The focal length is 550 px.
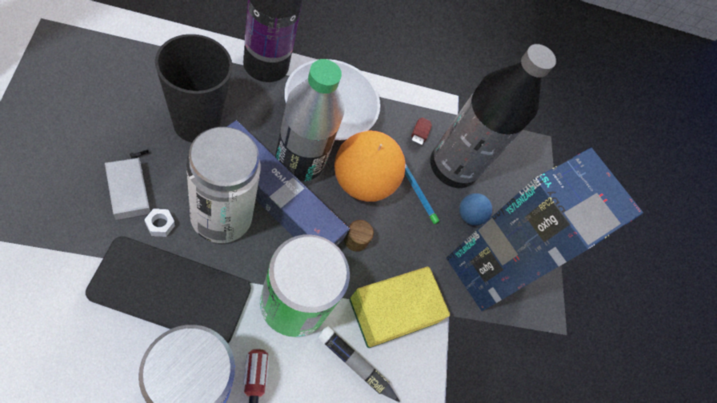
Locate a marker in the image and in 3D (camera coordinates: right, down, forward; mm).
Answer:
(357, 363), at (-1, 166, 565)

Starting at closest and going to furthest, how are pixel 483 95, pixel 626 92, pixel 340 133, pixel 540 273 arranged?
pixel 540 273, pixel 483 95, pixel 340 133, pixel 626 92

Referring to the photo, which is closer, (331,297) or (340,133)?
(331,297)

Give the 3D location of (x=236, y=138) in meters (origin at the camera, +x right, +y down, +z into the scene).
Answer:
(-0.112, -0.057, 0.503)

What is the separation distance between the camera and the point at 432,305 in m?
0.59

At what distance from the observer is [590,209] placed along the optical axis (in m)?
0.48

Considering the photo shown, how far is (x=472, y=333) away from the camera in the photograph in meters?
1.28

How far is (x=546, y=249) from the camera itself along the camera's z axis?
0.50 m

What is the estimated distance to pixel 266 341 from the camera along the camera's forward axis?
569mm

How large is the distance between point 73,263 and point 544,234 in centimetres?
46.2

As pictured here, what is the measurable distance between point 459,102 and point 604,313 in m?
0.68

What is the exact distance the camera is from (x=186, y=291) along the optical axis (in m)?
0.56

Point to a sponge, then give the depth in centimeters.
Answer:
(398, 306), 57.9 centimeters

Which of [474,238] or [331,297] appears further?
[474,238]

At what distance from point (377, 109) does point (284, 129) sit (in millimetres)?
160

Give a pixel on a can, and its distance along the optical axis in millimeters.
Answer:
(303, 285), 489 millimeters

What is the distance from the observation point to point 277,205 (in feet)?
1.97

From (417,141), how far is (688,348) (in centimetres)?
112.2

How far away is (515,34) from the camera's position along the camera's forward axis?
1753 millimetres

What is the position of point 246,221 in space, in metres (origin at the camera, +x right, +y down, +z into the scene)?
(-0.118, 0.021, 0.577)

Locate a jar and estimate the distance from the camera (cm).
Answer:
[222,183], 48.1 cm
